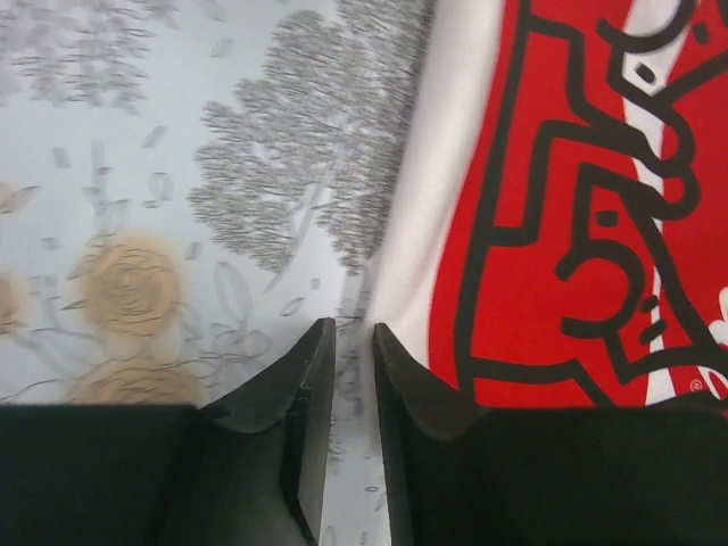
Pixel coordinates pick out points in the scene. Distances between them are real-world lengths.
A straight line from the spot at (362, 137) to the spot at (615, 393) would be 14.0 cm long.
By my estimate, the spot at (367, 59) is 16.2 cm from the camera.
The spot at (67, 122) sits 12.9 cm from the camera.
